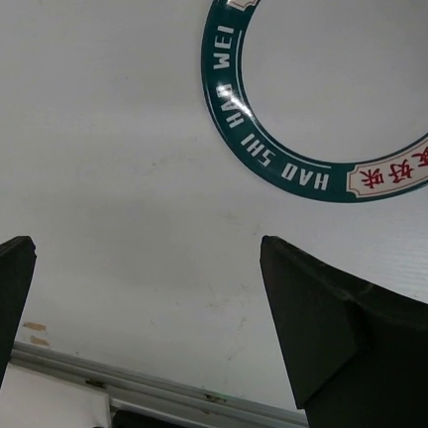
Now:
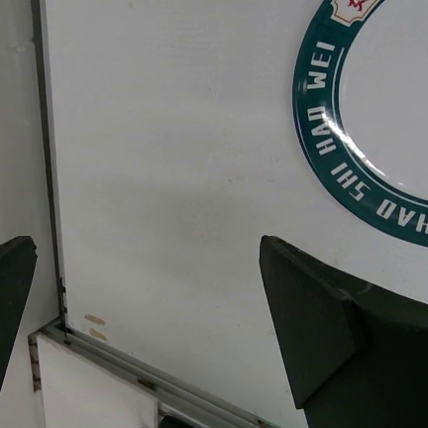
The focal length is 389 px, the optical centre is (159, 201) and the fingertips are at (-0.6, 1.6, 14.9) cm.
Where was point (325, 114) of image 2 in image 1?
[232, 90]
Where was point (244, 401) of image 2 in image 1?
[190, 378]
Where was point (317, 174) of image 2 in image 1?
[230, 146]
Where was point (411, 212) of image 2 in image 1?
[310, 172]
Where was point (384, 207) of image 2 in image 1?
[288, 170]
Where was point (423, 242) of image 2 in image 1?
[320, 197]
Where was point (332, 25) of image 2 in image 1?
[229, 10]
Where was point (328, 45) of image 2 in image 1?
[228, 28]
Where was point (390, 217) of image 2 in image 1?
[293, 178]
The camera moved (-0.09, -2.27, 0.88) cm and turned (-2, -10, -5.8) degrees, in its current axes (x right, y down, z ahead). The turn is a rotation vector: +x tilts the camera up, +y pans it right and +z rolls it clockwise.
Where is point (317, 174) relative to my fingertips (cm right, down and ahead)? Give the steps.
Match in image 1: (230, 146)
Lens distortion: small
Without the rotation = (230, 146) rotated by (2, 10, 5.8) degrees = (310, 140)
Parallax in y = 140 - 174 = -34 px
Pixels from centre = 140 - 201 = -61 px
Depth = (focal length × move down - pixels from centre × move ahead) / parallax = (389 × (-2.27) - (-61) × 0.88) / (-34) = (-883.03 - (-53.68)) / (-34) = -829.35 / (-34) = 24.4 cm
Right of the camera = (x - centre x) × depth / focal length = (317 - 159) × 24.4 / 389 = 9.9 cm
Down from the camera = (y - centre y) × depth / focal length = (174 - 201) × 24.4 / 389 = -1.7 cm
From the fingertips = (right, down, depth) - fingertips = (9.9, -1.7, 24.4) - (-0.6, 1.6, 14.9) = (10.5, -3.3, 9.5) cm
If I closed now, would that point be between the fingertips? no
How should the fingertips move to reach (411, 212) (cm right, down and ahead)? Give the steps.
Match in image 1: (310, 172)
Lens distortion: small
Without the rotation = (310, 172) rotated by (2, 10, 5.8) degrees = (398, 176)
Parallax in y = 176 - 212 = -36 px
Pixels from centre = 176 - 201 = -25 px
Depth = (focal length × move down - pixels from centre × move ahead) / parallax = (389 × (-2.27) - (-25) × 0.88) / (-36) = (-883.03 - (-22)) / (-36) = -861.03 / (-36) = 23.9 cm
Right of the camera ≈ 15.7 cm
Down from the camera ≈ 0.7 cm
From the fingertips = (right, down, depth) - fingertips = (15.7, 0.7, 23.9) - (-0.6, 1.6, 14.9) = (16.3, -0.9, 9.0) cm
If I closed now, would that point be between the fingertips? no
